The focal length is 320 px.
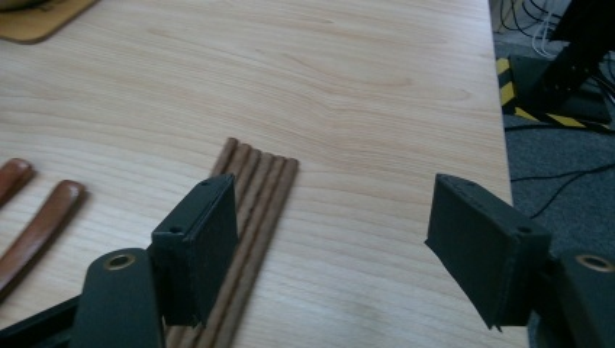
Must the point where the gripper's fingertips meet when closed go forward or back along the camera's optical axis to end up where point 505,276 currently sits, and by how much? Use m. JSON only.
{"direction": "back", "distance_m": 0.043}

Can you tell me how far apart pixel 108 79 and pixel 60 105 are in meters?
0.035

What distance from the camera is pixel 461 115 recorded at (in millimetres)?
213

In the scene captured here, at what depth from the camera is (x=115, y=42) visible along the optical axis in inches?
9.76

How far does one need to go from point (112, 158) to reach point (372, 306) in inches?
6.49

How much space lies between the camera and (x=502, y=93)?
110.9 cm

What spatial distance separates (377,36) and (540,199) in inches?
34.18

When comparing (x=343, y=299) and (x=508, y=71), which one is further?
(x=508, y=71)

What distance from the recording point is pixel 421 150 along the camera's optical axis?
19.4 cm

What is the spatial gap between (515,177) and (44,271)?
3.472ft

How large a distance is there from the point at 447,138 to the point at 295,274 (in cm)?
12.9

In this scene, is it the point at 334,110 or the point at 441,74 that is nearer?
the point at 334,110

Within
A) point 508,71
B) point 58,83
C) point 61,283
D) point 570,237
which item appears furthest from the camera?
point 508,71

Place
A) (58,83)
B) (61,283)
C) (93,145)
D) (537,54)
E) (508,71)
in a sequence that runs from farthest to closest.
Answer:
(537,54) → (508,71) → (58,83) → (93,145) → (61,283)

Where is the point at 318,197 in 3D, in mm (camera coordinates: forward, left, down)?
(173, -7, 13)

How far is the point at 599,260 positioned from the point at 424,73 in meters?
0.199

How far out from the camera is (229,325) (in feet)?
0.427

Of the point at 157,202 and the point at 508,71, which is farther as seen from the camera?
the point at 508,71

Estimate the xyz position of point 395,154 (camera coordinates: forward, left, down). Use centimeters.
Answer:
(19.2, -5.5, -1.2)

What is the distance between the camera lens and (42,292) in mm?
141

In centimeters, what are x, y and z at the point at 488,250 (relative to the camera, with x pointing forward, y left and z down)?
(7.5, -4.3, 1.8)

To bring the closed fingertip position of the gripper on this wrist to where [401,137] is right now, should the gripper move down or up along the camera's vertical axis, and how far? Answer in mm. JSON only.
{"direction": "up", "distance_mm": 32}

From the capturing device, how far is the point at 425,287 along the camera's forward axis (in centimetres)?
14.7

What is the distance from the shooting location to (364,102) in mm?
217

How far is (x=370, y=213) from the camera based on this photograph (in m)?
0.168

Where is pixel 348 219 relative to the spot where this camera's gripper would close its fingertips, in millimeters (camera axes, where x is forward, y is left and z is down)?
(54, -14, 15)

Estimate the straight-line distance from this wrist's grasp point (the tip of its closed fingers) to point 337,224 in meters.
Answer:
0.056
